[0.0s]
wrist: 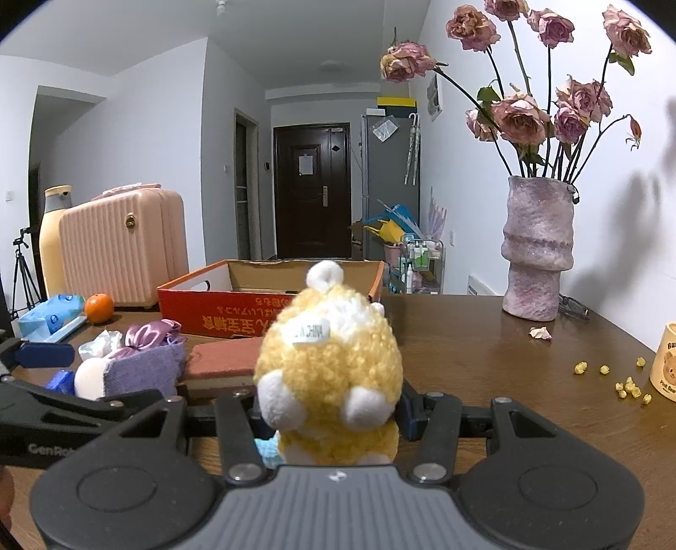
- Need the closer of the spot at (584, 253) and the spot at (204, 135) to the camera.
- In the comparison between the spot at (584, 253) and the spot at (204, 135), the closer to the camera is the spot at (584, 253).
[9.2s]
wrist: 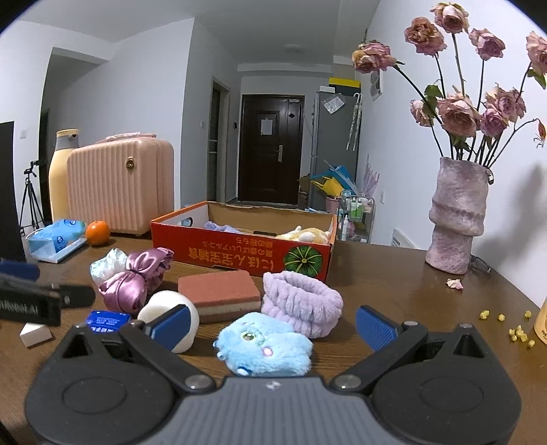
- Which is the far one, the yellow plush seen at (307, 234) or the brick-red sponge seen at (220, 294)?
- Of the pair the yellow plush seen at (307, 234) and the brick-red sponge seen at (220, 294), the one farther out is the yellow plush.
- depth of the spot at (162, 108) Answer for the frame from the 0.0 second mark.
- The camera sees the spot at (162, 108) at a depth of 7.5 feet.
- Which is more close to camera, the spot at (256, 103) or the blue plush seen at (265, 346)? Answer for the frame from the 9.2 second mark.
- Comparing how far the spot at (256, 103) and the blue plush seen at (265, 346) are from the camera, the nearer is the blue plush seen at (265, 346).
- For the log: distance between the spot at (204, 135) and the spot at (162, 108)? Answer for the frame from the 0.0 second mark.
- The straight-line distance between the spot at (204, 135) and the spot at (162, 108) is 2.0 feet.
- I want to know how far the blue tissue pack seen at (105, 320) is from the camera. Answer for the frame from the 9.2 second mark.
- The camera sees the blue tissue pack seen at (105, 320) at a depth of 0.7 feet.
